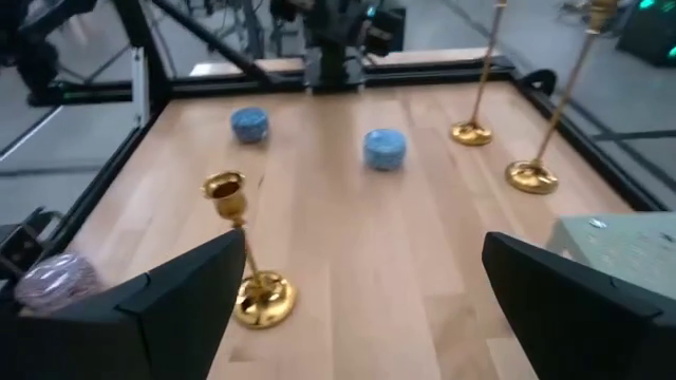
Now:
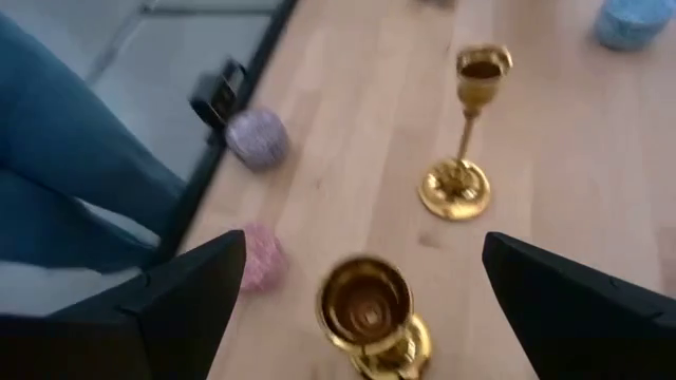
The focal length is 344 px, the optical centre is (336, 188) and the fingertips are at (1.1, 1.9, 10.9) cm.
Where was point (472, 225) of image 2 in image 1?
[283, 324]
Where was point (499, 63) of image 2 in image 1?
[237, 181]
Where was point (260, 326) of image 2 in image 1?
out of view
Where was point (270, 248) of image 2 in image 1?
out of view
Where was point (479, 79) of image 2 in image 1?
[227, 196]
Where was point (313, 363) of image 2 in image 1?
out of view
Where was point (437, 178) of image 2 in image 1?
[244, 293]
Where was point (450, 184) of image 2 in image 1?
[255, 292]
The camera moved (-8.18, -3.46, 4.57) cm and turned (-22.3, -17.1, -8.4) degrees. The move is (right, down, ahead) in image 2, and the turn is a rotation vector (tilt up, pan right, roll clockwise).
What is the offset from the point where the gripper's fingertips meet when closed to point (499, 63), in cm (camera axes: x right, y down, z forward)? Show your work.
Match in image 1: (237, 181)
Lens distortion: small
Corrected for the turn = (237, 181) rotated by (22.3, 17.1, 8.4) degrees = (352, 33)
Disparity in x = 352 - 499 = -147 px
Pixels from centre = 352 - 336 = 16 px
Depth = (focal length × move right - pixels from centre × move ahead) / disparity = (344 × (-8.18) - 16 × 4.57) / (-147) = (-2813.92 - 73.12) / (-147) = -2887.04 / (-147) = 19.6 cm
Right of the camera = (x - centre x) × depth / focal length = (499 - 336) × 19.6 / 344 = 9.3 cm
Down from the camera = (y - centre y) × depth / focal length = (63 - 188) × 19.6 / 344 = -7.1 cm
Offset = (right, down, depth) - fingertips = (9.3, -7.1, 19.6) - (1.1, 1.9, 10.9) = (8.2, -9.0, 8.7) cm
Between the fingers? no
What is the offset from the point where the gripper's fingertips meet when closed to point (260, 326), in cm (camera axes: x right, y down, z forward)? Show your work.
Match in image 1: out of view, so can't triangulate
Depth by eye ≈ 30.4 cm
Right of the camera = (x - centre x) × depth / focal length = (260 - 336) × 30.4 / 344 = -6.7 cm
Down from the camera = (y - centre y) × depth / focal length = (326 - 188) × 30.4 / 344 = 12.2 cm
Offset = (right, down, depth) - fingertips = (-6.7, 12.2, 30.4) - (1.1, 1.9, 10.9) = (-7.8, 10.3, 19.5) cm
Between the fingers? no
